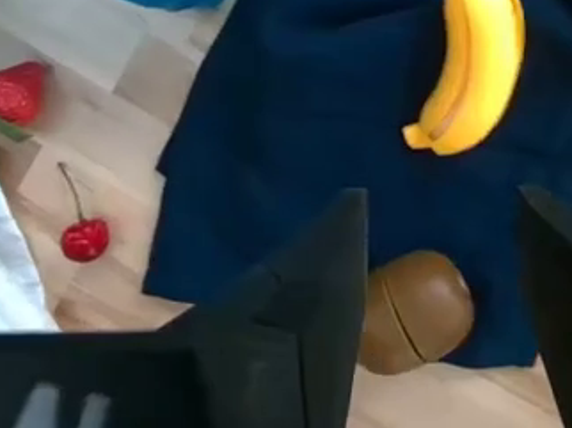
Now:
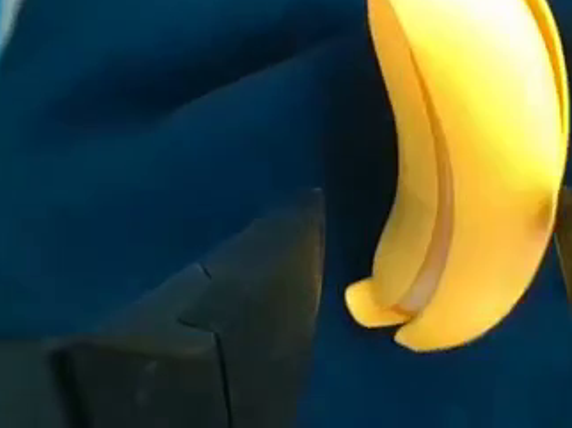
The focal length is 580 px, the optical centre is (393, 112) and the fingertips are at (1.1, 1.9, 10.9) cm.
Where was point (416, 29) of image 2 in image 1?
[471, 8]
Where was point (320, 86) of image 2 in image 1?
[410, 27]
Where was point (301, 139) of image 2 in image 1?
[396, 51]
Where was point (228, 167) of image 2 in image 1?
[360, 60]
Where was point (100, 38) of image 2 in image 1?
out of view
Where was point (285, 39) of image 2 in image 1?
[399, 3]
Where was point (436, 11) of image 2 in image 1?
out of view
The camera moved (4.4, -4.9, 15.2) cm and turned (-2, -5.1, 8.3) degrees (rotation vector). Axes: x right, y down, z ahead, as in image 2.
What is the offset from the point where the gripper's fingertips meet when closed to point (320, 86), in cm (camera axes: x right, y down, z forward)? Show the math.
In image 1: (410, 27)
Lens distortion: small
Corrected for the turn = (410, 27) rotated by (2, 5.1, -8.3) degrees = (448, 0)
Disparity in x = 448 - 320 = 128 px
Pixels from centre = 448 - 393 = 55 px
Depth = (focal length × move right - pixels from centre × move ahead) / disparity = (580 × 4.4 - 55 × 15.2) / 128 = (2552 - 836) / 128 = 1716 / 128 = 13.4 cm
Right of the camera = (x - centre x) × depth / focal length = (320 - 393) × 13.4 / 580 = -1.7 cm
Down from the camera = (y - centre y) × depth / focal length = (86 - 112) × 13.4 / 580 = -0.6 cm
From the fingertips = (right, down, depth) - fingertips = (-1.7, -0.6, 13.4) - (1.1, 1.9, 10.9) = (-2.8, -2.5, 2.5) cm
If I closed now, would that point be between the fingertips? no
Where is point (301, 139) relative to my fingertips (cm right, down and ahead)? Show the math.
In image 1: (396, 51)
Lens distortion: small
Corrected for the turn = (396, 51) rotated by (2, 5.1, -8.3) degrees = (437, 27)
Disparity in x = 437 - 301 = 136 px
Pixels from centre = 437 - 393 = 44 px
Depth = (focal length × move right - pixels from centre × move ahead) / disparity = (580 × 4.4 - 44 × 15.2) / 136 = (2552 - 668.8) / 136 = 1883.2 / 136 = 13.8 cm
Right of the camera = (x - centre x) × depth / focal length = (301 - 393) × 13.8 / 580 = -2.2 cm
Down from the camera = (y - centre y) × depth / focal length = (139 - 112) × 13.8 / 580 = 0.6 cm
From the fingertips = (right, down, depth) - fingertips = (-2.2, 0.6, 13.8) - (1.1, 1.9, 10.9) = (-3.3, -1.3, 2.9) cm
If I closed now, would that point be between the fingertips? no
